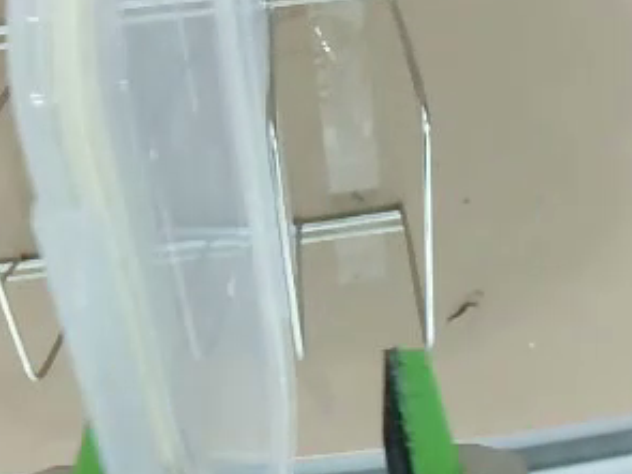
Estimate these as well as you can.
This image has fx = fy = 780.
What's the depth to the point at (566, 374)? 32.8 cm
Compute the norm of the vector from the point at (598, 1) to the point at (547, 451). 148.6 cm
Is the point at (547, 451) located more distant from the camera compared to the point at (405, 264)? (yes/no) yes
